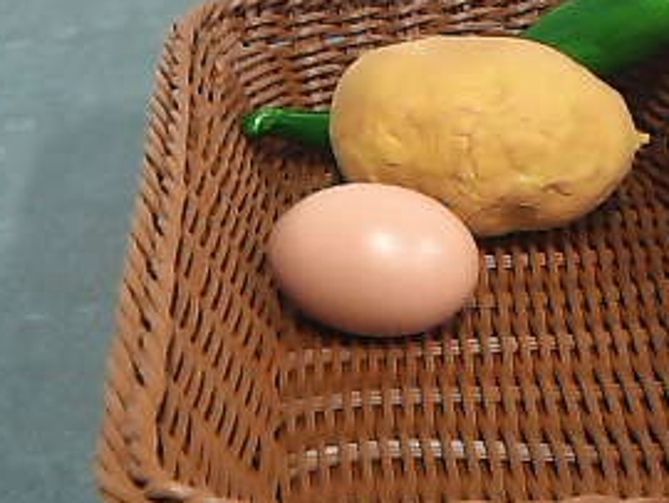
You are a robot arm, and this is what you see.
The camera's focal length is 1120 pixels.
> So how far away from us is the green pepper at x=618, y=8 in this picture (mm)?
about 389 mm
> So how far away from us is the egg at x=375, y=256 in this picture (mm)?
about 308 mm
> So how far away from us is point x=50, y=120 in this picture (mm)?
about 494 mm
